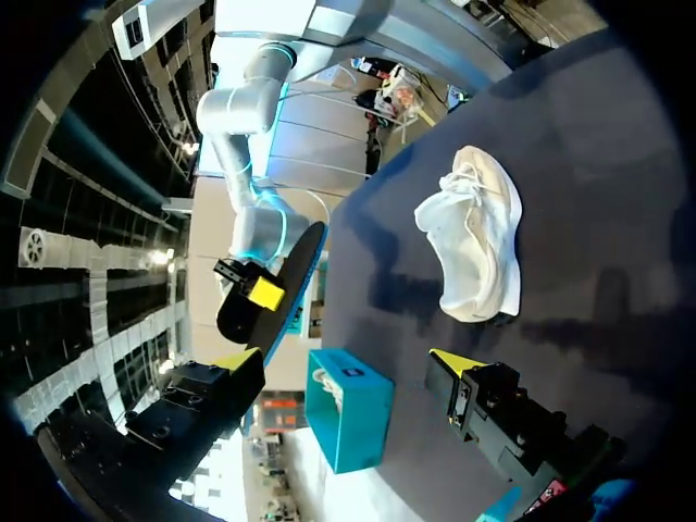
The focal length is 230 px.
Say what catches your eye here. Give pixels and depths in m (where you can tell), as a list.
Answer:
- insole (291,273): 0.217 m
- shoe (473,245)

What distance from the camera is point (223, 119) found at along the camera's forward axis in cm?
37.0

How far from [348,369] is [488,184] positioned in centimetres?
57.7

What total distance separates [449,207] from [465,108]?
11.47 inches

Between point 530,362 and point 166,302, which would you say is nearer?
point 530,362

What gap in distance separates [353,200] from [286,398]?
3.912 meters

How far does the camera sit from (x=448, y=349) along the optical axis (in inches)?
15.05

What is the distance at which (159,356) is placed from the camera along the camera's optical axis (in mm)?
3990

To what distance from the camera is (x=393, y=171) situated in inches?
25.58

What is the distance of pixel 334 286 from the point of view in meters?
1.043

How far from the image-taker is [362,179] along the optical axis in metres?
2.519

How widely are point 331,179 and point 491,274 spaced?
2366mm

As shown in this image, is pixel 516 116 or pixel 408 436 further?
pixel 408 436

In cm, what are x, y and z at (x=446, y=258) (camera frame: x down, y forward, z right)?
(-1.2, 31.3, 14.6)

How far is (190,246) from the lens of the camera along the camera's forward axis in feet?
6.307

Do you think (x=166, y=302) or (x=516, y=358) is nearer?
(x=516, y=358)

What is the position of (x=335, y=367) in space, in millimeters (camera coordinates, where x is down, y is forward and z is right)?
(293, 624, -31)

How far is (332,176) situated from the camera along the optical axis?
7.808ft
